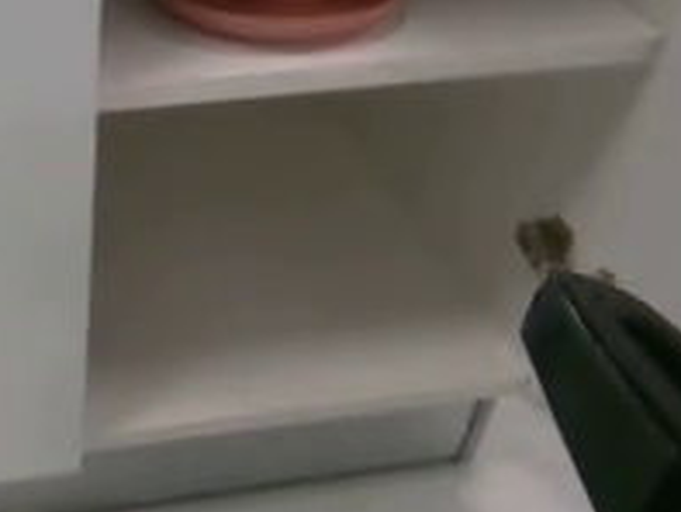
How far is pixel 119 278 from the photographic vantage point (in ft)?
3.027

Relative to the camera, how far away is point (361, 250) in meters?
1.001

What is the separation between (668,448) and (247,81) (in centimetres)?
59.7

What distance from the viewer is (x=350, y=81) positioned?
28.44 inches

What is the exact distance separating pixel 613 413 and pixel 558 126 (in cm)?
77.3

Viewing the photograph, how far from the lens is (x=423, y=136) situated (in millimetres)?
1019

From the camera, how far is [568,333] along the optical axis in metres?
0.132

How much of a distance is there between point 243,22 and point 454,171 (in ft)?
1.061

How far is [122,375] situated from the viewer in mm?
846

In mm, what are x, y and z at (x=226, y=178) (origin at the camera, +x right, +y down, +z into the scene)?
(-103, -69, 1040)

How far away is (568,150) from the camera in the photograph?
0.875 metres

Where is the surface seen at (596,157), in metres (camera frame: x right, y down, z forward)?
(0.164, -0.063, 0.852)

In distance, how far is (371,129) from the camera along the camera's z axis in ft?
3.554

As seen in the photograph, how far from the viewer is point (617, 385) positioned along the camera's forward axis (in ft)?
0.399

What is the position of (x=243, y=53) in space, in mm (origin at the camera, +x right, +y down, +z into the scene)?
(-60, -119, 705)

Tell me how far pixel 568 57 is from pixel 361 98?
33.9cm
